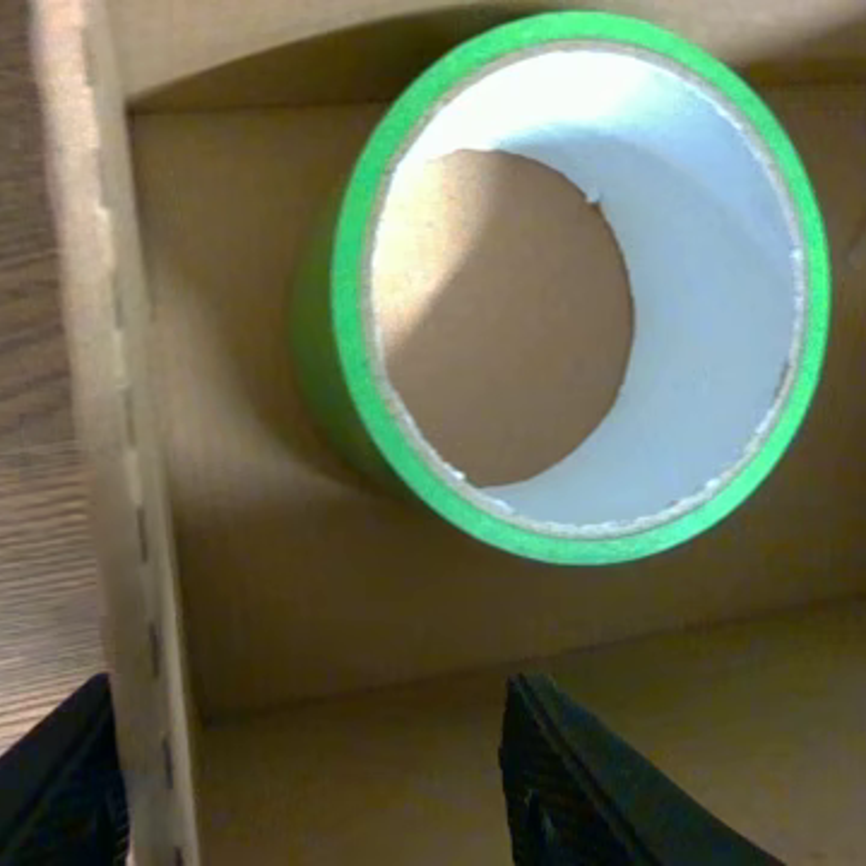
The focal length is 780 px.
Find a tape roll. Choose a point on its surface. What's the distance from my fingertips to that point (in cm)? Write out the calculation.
Where the fingertips would meet: pixel (320, 710), depth ≈ 9.5 cm
Tape roll: pixel (580, 92), depth ≈ 14.2 cm
Ahead = object depth - fingertip depth = 14.2 - 9.5 = 4.7 cm
Right of the fingertips ≈ 4.7 cm
Down from the fingertips ≈ -9.6 cm
Straight-line distance = √(ahead² + right² + down²) = √(4.7² + 4.7² + (-9.6)²) = 11.7 cm
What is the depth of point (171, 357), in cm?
16.3
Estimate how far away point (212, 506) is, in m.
0.17
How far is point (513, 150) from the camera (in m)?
0.17
